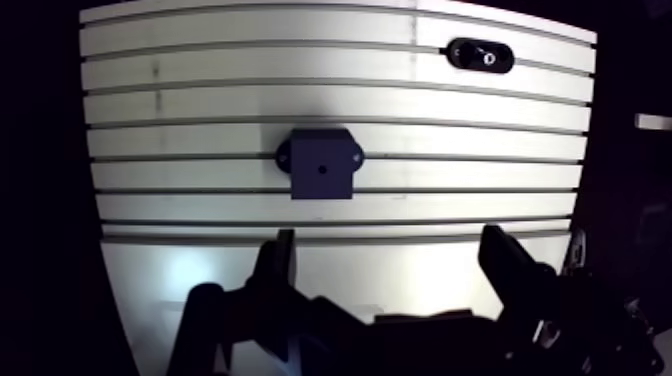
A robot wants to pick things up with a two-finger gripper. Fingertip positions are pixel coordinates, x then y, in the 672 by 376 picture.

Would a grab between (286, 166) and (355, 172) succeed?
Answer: Yes

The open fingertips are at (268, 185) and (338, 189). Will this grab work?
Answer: No

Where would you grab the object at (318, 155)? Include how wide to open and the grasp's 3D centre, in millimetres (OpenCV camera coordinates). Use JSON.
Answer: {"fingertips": [[285, 163], [356, 162]], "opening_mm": 90, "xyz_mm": [0, -36, 481]}

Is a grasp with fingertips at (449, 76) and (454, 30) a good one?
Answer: No

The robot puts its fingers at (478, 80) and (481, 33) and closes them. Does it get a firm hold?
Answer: Yes

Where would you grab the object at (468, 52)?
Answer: [[485, 78], [487, 36]]

